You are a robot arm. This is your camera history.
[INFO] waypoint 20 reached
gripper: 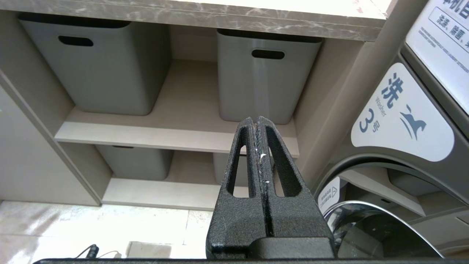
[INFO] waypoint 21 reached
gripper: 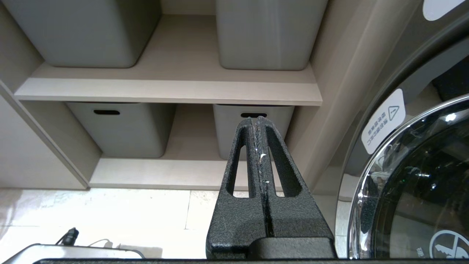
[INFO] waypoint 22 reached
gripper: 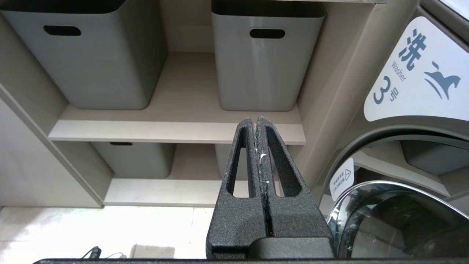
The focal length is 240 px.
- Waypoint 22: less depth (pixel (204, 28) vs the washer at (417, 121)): The washer at (417, 121)
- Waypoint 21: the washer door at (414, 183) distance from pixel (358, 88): 21.0 centimetres
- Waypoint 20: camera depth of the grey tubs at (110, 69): 60.9 centimetres
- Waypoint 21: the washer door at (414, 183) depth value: 30.7 centimetres
